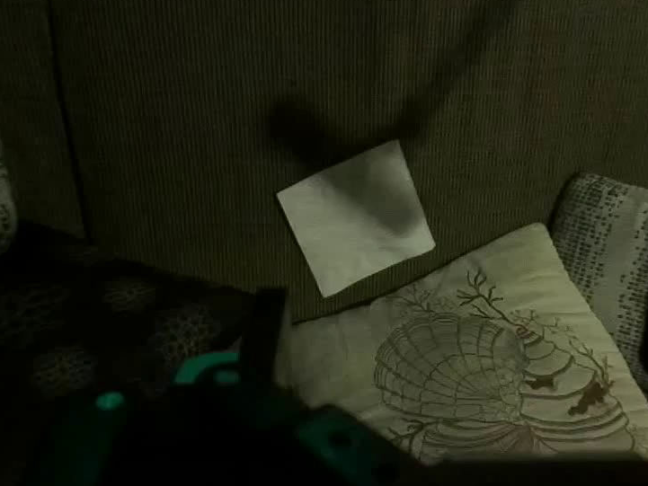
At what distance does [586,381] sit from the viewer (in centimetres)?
76.5

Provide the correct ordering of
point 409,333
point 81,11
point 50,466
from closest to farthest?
1. point 50,466
2. point 81,11
3. point 409,333

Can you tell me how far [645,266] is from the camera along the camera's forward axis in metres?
0.826

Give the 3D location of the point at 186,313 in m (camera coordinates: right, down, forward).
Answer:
(-0.137, 0.070, 0.664)

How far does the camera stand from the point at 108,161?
30.38 inches

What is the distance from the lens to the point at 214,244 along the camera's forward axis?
83.2cm

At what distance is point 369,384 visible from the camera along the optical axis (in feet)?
2.570

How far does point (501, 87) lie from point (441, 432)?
42.3 centimetres

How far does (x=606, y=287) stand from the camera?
859 mm

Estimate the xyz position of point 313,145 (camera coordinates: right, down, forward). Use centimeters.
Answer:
(-1.3, -11.8, 80.2)

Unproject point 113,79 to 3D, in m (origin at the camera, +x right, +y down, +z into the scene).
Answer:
(-0.234, -0.183, 0.742)

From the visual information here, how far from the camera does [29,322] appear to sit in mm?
634

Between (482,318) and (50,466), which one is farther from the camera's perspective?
(482,318)

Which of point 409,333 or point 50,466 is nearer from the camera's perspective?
point 50,466

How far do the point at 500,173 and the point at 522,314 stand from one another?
0.187 metres

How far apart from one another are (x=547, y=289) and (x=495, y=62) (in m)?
0.301

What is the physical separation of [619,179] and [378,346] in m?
0.412

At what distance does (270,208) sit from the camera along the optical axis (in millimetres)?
825

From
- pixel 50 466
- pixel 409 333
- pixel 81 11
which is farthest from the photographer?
pixel 409 333

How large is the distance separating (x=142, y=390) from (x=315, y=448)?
55.6 cm

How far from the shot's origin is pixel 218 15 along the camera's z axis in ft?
2.407

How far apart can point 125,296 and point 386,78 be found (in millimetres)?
389

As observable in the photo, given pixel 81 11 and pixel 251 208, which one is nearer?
pixel 81 11
